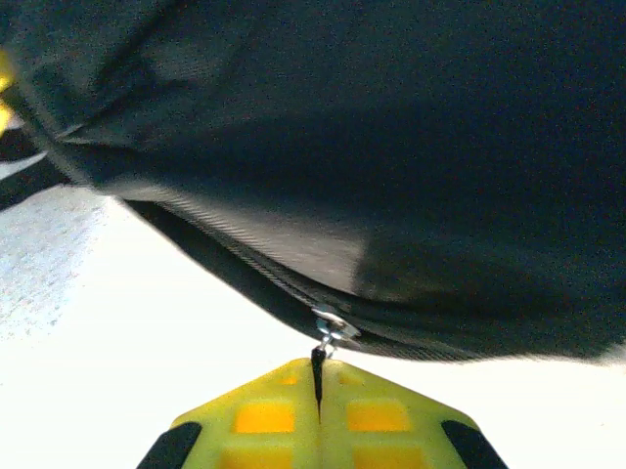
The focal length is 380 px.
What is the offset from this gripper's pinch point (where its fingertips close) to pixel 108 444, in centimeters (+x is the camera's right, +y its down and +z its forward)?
(-14.3, 10.7, 16.7)

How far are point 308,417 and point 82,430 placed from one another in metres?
0.281

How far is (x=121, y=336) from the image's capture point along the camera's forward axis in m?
0.259

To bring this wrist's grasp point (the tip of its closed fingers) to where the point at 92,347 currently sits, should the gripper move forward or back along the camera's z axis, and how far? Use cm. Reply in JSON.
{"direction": "forward", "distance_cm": 17.4}

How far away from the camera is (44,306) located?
284mm

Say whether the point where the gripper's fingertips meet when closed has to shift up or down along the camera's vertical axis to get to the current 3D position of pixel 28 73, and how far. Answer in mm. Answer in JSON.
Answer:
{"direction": "up", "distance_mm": 102}

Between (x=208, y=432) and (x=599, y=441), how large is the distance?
7.45 inches

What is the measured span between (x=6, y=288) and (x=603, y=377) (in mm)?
394

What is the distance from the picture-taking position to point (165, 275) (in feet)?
0.815

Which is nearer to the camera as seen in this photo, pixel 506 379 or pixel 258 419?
pixel 258 419

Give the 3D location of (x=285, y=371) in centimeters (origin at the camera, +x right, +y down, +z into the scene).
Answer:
(-0.6, 2.9, 8.4)

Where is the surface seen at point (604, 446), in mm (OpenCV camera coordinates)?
(129, 92, 168)

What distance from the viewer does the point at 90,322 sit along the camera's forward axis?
26.9 cm

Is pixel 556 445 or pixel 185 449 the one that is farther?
pixel 556 445

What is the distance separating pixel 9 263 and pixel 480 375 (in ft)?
1.130

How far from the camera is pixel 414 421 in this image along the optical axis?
0.209 ft

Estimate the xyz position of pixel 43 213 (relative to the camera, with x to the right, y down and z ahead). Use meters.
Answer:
(-0.206, -0.019, 0.288)

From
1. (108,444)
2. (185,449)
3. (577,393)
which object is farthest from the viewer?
(108,444)

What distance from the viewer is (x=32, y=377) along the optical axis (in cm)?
28.6

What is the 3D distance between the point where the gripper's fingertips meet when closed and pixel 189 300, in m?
0.169

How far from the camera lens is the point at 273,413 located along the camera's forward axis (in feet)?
0.237

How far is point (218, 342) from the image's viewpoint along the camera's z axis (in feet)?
0.768

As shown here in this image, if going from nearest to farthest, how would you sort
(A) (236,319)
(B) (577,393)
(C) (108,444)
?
(B) (577,393), (A) (236,319), (C) (108,444)

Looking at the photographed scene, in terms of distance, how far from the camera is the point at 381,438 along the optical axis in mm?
59

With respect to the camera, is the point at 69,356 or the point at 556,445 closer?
the point at 556,445

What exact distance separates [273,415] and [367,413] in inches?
0.70

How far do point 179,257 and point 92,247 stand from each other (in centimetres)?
7.6
